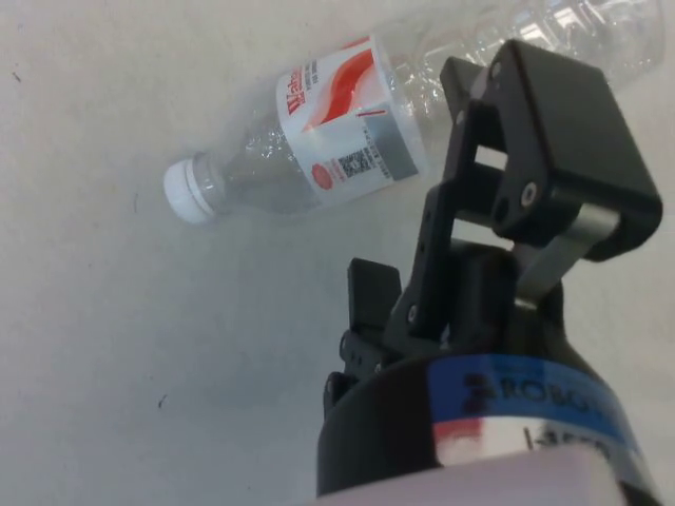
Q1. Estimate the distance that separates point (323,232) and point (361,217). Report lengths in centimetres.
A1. Estimated: 2.4 cm.

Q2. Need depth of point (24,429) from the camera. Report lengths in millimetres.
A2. Roughly 485 mm.

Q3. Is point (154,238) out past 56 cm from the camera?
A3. No.

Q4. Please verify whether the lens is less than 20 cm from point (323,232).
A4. No.

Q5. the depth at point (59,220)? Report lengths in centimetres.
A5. It's 36.6 cm away.

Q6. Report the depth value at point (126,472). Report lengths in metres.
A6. Its depth is about 0.524 m.

